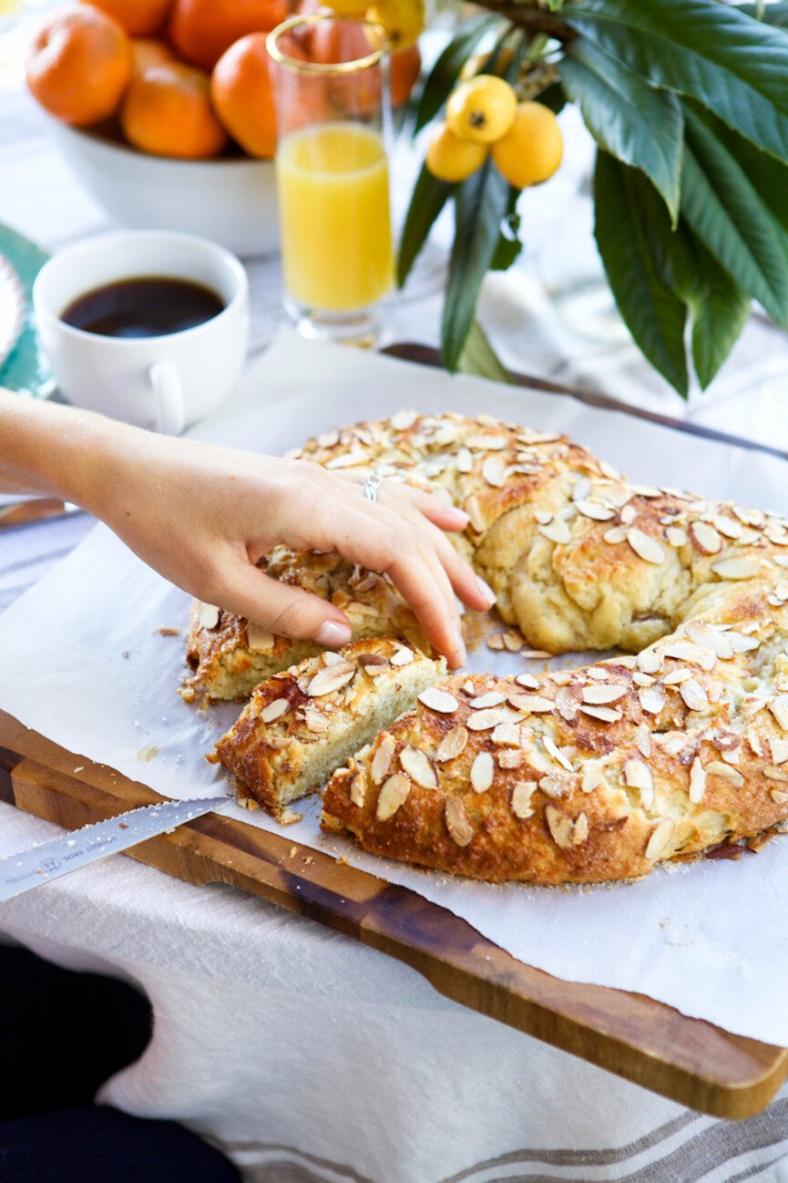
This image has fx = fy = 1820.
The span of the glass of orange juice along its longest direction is 14.6 cm.
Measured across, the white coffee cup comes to 8.3 cm.
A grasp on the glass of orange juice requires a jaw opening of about 4.9 cm.
